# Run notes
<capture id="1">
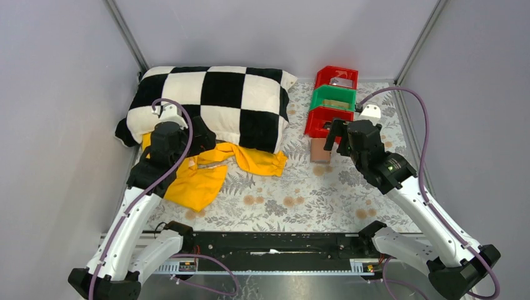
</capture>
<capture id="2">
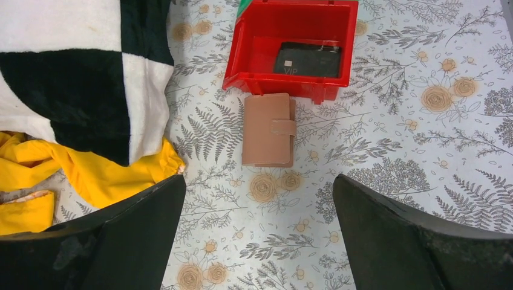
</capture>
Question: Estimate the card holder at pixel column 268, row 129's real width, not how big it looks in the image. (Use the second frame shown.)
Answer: Maybe 7.7 centimeters.

